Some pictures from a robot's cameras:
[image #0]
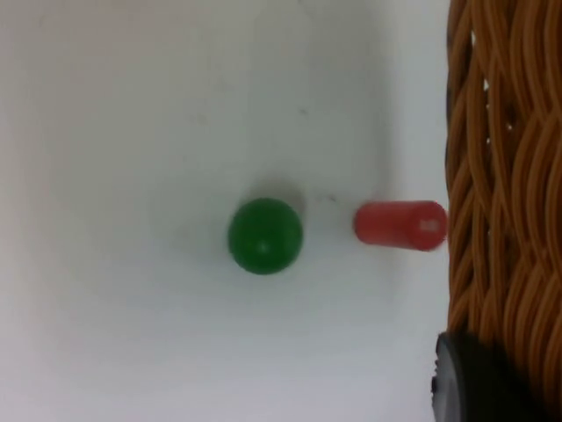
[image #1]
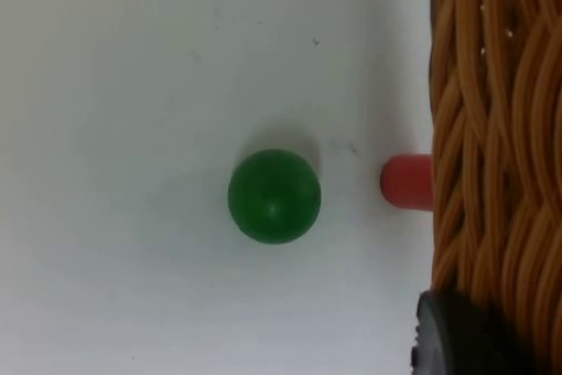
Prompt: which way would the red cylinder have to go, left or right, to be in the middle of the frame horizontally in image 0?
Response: left

